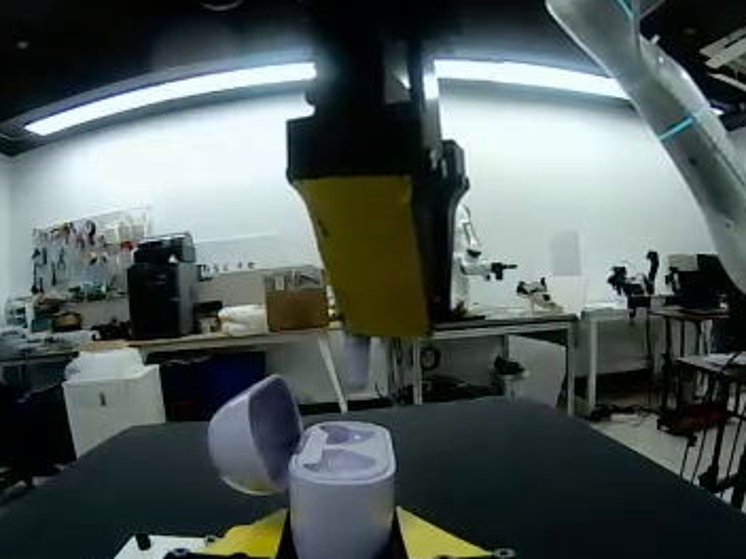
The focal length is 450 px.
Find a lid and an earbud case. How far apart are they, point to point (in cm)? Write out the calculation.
Lid: at (246, 435), depth: about 10.1 cm
Earbud case: at (344, 485), depth: about 9.7 cm
Offset across the image: about 2.5 cm
Depth offset = 10.1 - 9.7 = 0.4 cm
Total distance = sqrt(offset across the image^2 + depth offset^2) = sqrt(2.5^2 + 0.4^2) = 2.5 cm
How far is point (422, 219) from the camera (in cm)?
8.2
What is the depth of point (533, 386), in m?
2.846
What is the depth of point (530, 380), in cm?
285.9
